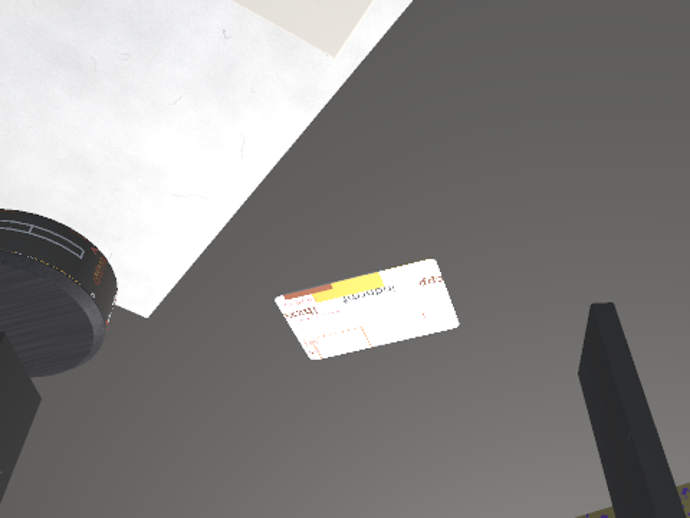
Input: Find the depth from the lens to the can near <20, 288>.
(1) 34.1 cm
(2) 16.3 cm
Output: (1)
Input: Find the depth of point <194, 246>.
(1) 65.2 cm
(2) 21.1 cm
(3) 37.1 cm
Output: (3)
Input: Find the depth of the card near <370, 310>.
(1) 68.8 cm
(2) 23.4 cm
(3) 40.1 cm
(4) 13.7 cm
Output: (3)
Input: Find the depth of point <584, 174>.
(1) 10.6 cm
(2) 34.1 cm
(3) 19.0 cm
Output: (2)
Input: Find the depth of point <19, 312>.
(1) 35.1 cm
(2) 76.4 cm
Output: (1)
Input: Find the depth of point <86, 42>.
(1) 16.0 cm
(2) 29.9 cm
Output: (2)
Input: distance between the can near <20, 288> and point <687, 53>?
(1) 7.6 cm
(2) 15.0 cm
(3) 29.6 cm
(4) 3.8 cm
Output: (3)
